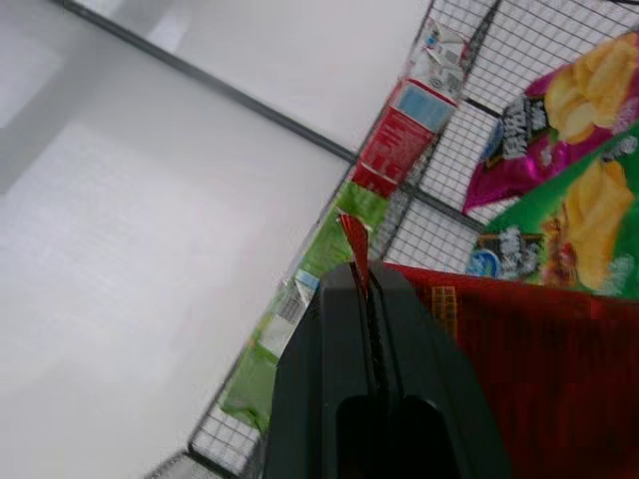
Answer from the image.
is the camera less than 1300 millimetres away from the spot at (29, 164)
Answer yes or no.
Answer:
yes
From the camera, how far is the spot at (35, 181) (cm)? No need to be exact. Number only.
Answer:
78
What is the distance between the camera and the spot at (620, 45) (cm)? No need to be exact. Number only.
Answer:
32
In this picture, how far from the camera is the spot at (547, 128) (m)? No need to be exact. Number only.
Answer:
0.36
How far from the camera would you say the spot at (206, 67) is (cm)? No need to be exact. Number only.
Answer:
86
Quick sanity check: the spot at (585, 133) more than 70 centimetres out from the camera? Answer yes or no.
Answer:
no
